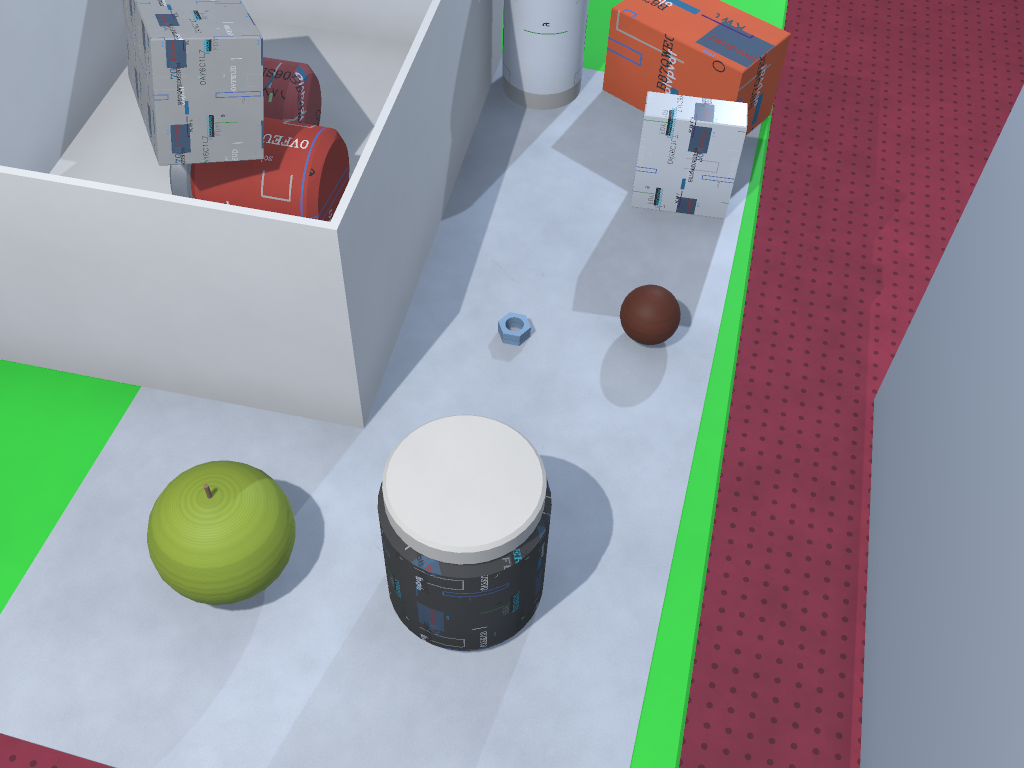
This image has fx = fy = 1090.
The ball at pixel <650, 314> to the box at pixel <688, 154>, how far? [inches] ~5.5 inches
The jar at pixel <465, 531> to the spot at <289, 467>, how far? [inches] ~7.4 inches
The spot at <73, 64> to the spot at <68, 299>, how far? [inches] ~10.6 inches
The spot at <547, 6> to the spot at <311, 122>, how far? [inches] ~7.7 inches
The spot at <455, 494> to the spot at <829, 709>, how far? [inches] ~34.3 inches
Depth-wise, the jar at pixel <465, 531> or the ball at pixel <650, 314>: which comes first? the jar
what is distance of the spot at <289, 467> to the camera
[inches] ~25.9 inches
